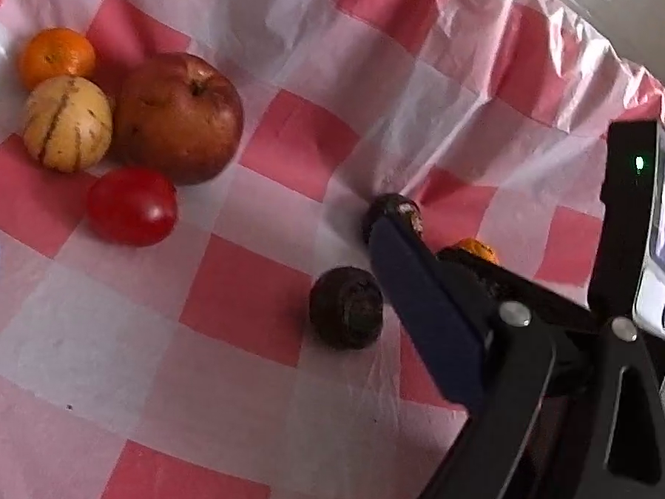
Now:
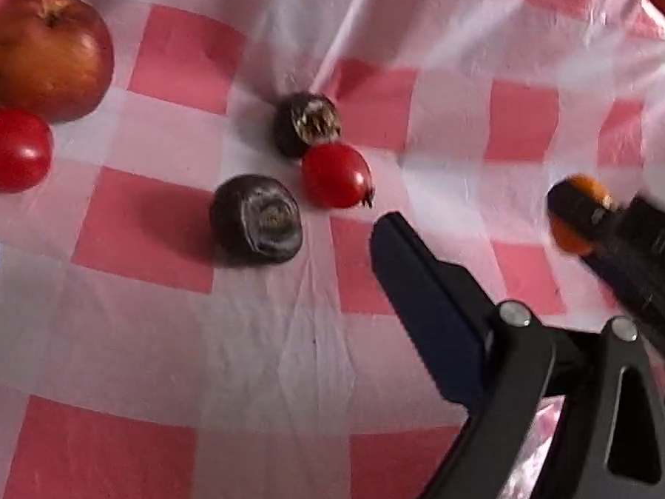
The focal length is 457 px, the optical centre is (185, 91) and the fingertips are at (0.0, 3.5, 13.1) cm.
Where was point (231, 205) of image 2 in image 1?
[332, 292]
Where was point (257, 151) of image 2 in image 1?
[345, 241]
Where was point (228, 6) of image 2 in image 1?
[347, 104]
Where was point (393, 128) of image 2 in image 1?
[463, 237]
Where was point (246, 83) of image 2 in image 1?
[345, 176]
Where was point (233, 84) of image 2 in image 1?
[333, 174]
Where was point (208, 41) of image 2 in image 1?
[320, 131]
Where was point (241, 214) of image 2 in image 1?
[342, 303]
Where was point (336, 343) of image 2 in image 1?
[391, 424]
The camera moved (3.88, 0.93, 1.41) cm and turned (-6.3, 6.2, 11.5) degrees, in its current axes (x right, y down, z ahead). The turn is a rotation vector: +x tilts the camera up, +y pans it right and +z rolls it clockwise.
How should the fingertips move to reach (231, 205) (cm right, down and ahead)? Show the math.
Match in image 1: (332, 292)
Lens distortion: too large to triangulate
Depth by eye ≈ 17.1 cm
Right of the camera = (x - centre x) · depth / focal length = (231 - 185) · 17.1 / 457 = 1.7 cm
Down from the camera = (y - centre y) · depth / focal length = (205 - 91) · 17.1 / 457 = 4.3 cm
Offset = (right, down, depth) - fingertips = (1.7, 4.3, 17.1) - (0.0, 3.5, 13.1) = (1.7, 0.8, 4.0) cm
Is that point where the fingertips would close? no
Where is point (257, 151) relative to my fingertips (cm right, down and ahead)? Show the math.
Match in image 1: (345, 241)
Lens distortion: too large to triangulate
Depth by eye ≈ 23.9 cm
Right of the camera = (x - centre x) · depth / focal length = (257 - 185) · 23.9 / 457 = 3.8 cm
Down from the camera = (y - centre y) · depth / focal length = (151 - 91) · 23.9 / 457 = 3.1 cm
Offset = (right, down, depth) - fingertips = (3.8, 3.1, 23.9) - (0.0, 3.5, 13.1) = (3.8, -0.4, 10.8) cm
Is that point where the fingertips would close? no
